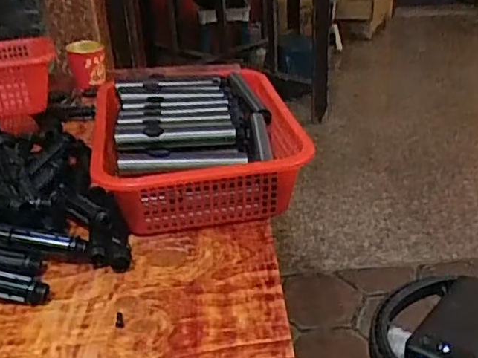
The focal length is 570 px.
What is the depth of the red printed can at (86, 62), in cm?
105.0
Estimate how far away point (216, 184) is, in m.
0.69
